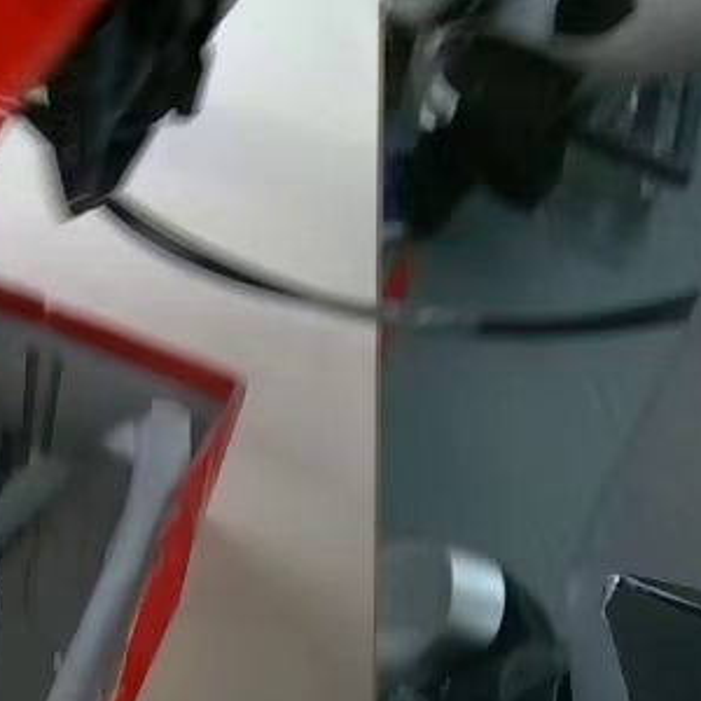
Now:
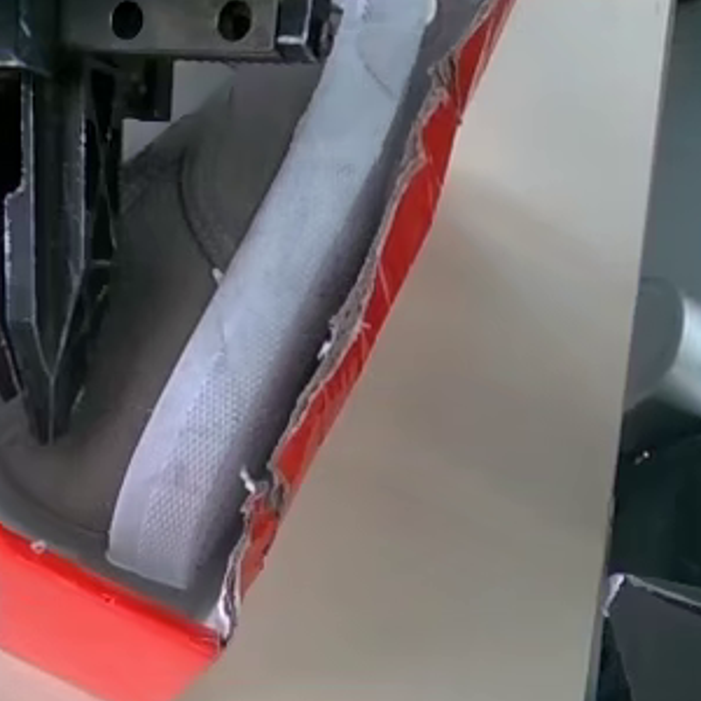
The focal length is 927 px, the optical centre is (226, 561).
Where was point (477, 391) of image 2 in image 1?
[255, 691]
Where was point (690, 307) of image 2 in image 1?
[457, 562]
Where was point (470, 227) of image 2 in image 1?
[238, 560]
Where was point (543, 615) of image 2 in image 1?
out of view
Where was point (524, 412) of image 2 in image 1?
out of view
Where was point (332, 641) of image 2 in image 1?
out of view
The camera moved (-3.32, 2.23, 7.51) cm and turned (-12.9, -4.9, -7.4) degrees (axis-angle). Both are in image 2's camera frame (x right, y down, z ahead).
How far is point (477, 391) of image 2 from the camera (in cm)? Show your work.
Match in image 1: (255, 691)
Lens distortion: small
With the camera's turn undone = (255, 691) rotated by (12.9, 4.9, 7.4) degrees = (331, 490)
Disparity in x = 331 − 477 = -146 px
Pixels from centre = 331 − 226 = 105 px
Depth = (focal length × move right − pixels from centre × move ahead) ÷ disparity = (927 × (-3.32) − 105 × 7.51) ÷ (-146) = (-3077.64 − 788.55) ÷ (-146) = -3866.19 ÷ (-146) = 26.5 cm
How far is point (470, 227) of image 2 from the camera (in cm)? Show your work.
Match in image 1: (238, 560)
Lens distortion: small
With the camera's turn undone = (238, 560) rotated by (12.9, 4.9, 7.4) degrees = (333, 354)
Disparity in x = 333 − 470 = -137 px
Pixels from centre = 333 − 226 = 107 px
Depth = (focal length × move right − pixels from centre × move ahead) ÷ disparity = (927 × (-3.32) − 107 × 7.51) ÷ (-137) = (-3077.64 − 803.57) ÷ (-137) = -3881.21 ÷ (-137) = 28.3 cm
